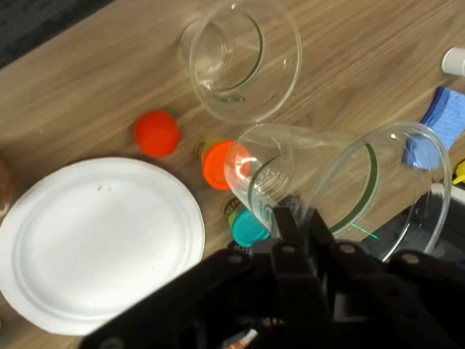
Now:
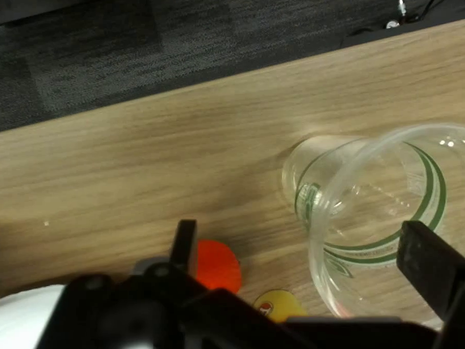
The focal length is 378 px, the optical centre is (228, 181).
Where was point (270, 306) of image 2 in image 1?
[204, 143]
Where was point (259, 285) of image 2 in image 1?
[194, 134]
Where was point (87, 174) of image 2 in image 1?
[55, 90]
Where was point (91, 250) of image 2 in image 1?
[77, 141]
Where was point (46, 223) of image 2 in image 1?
[41, 132]
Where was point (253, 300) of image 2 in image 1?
[194, 144]
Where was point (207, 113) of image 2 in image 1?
[120, 25]
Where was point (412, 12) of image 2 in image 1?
out of view
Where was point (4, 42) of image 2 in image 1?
out of view
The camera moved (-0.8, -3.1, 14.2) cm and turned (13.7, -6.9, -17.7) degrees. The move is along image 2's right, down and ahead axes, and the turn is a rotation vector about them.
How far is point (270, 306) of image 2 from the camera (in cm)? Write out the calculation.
In image 1: (204, 143)
Lens distortion: small
Without the rotation = (204, 143) rotated by (-13.7, 6.9, 17.7) degrees = (248, 234)
Parallax in y = 234 - 306 = -72 px
Pixels from centre = 234 - 181 = 53 px
Depth = (focal length * move down - pixels from centre * move ahead) / parallax = (378 * (-3.1) - 53 * 14.2) / (-72) = (-1171.8 - 752.6) / (-72) = -1924.4 / (-72) = 26.7 cm
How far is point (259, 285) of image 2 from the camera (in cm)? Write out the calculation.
In image 1: (194, 134)
Lens distortion: small
Without the rotation = (194, 134) rotated by (-13.7, 6.9, 17.7) degrees = (241, 222)
Parallax in y = 222 - 285 = -63 px
Pixels from centre = 222 - 181 = 41 px
Depth = (focal length * move down - pixels from centre * move ahead) / parallax = (378 * (-3.1) - 41 * 14.2) / (-63) = (-1171.8 - 582.2) / (-63) = -1754 / (-63) = 27.8 cm
